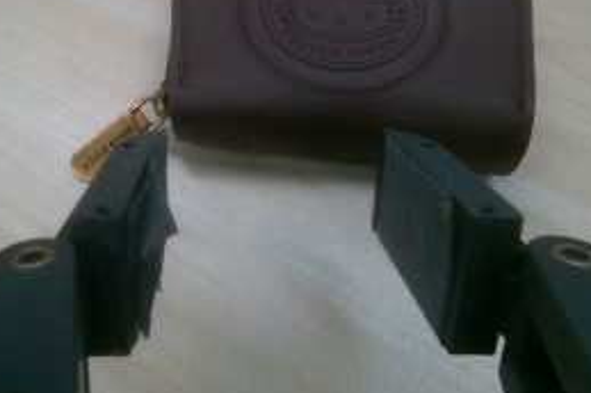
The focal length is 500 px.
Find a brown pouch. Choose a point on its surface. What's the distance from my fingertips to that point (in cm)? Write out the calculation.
Where the fingertips would meet: pixel (266, 163), depth ≈ 11.2 cm
Brown pouch: pixel (350, 12), depth ≈ 14.5 cm
Ahead = object depth - fingertip depth = 14.5 - 11.2 = 3.3 cm
Right of the fingertips ≈ 2.7 cm
Down from the fingertips ≈ -4.2 cm
Total distance = √(ahead² + right² + down²) = √(3.3² + 2.7² + (-4.2)²) = 6.0 cm
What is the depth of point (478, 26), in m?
0.141
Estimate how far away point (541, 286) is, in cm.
6.2
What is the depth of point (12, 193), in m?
0.148
